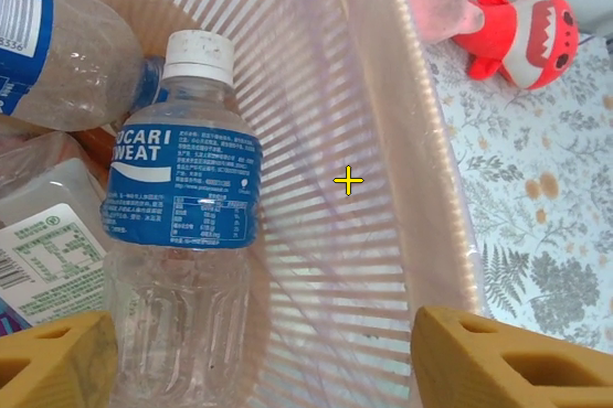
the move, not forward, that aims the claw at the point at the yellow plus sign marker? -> Right 29 millimetres, up 4 millimetres
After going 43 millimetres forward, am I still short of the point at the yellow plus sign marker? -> Yes
